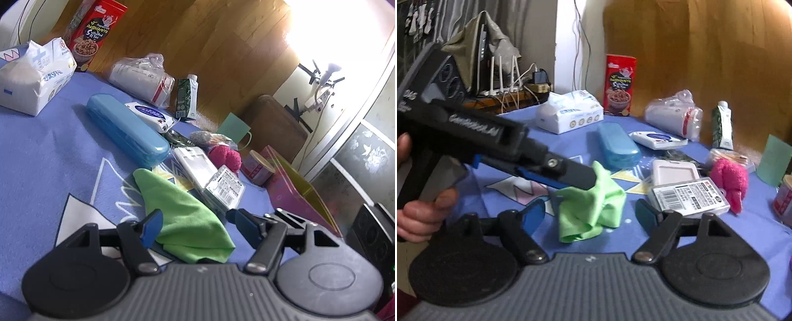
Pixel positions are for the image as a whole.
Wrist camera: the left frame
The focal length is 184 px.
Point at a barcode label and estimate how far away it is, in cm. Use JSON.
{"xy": [222, 187], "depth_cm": 25.5}
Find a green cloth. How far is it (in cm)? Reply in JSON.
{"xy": [187, 217], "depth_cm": 15.3}
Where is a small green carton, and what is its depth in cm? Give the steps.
Position in the image: (187, 99)
Edges: (176, 97), (197, 98)
Apparent size = sqrt((197 - 176)^2 + (98 - 97)^2) = 21 px
Real size: about 5.7 cm
Depth = focal length * real size / apparent size = 184 * 5.7 / 21 = 49.9 cm
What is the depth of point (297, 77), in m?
0.55
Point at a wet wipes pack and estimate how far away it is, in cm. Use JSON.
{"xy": [151, 115], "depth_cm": 29.6}
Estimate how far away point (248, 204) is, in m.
0.32
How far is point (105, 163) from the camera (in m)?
0.18
